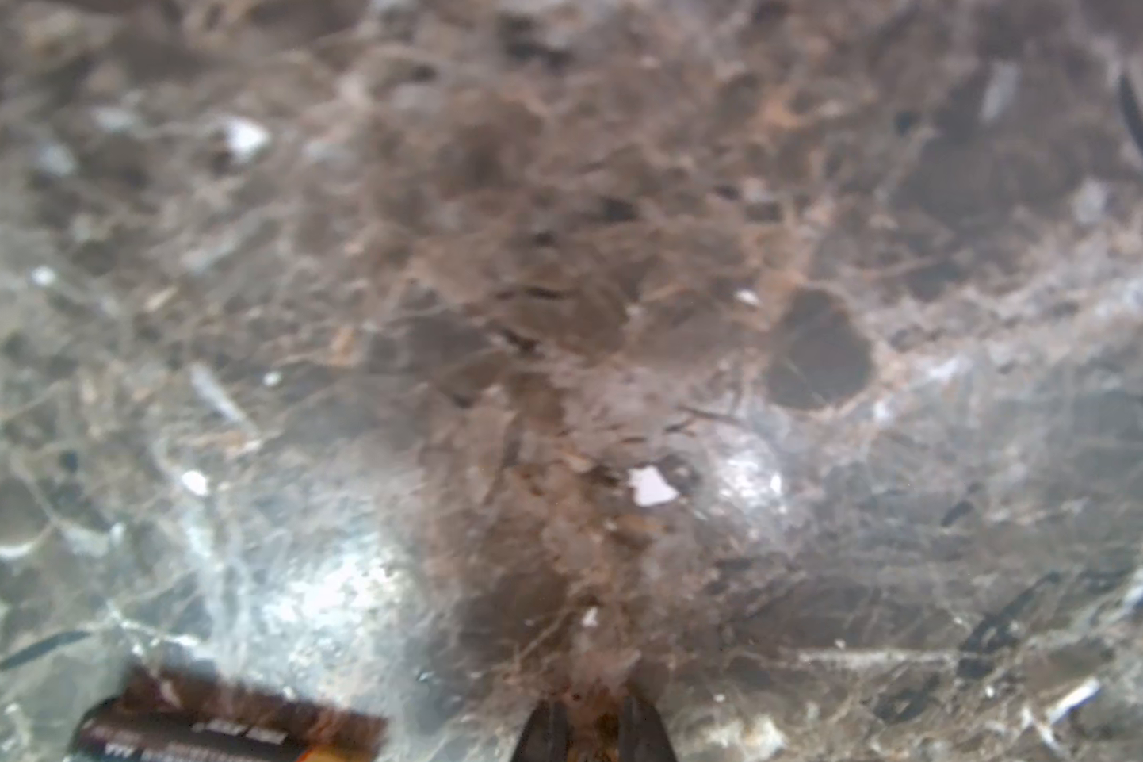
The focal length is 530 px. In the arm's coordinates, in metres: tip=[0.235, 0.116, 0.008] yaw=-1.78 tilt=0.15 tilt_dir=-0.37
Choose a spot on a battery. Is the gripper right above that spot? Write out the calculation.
Battery: pixel (219, 759)
Where the gripper would land: (580, 724)
Offset right in the image ≈ -0.056 m
Offset up in the image ≈ 0.005 m (measured in the arm's xy plane; from this camera angle, the point appears below the landing spot)
Image right, in the arm's axes = (cos(yaw), sin(yaw)) = (cos(-1.78), sin(-1.78)) = (-0.208, -0.978)
Image up, in the arm's axes = (-sin(yaw), cos(yaw)) = (0.978, -0.208)
Move = offset right * image right + offset up * image up = -0.056 * (-0.208, -0.978) + 0.005 * (0.978, -0.208) = (0.017, 0.054) m
Goal = tip + move = (0.235, 0.116) + (0.017, 0.054) = (0.252, 0.170) m
Length of the move = sqrt(0.017^2 + 0.054^2) = 0.057 m
Lined up (within 0.02 m)? 0.057 >= 0.02, so no
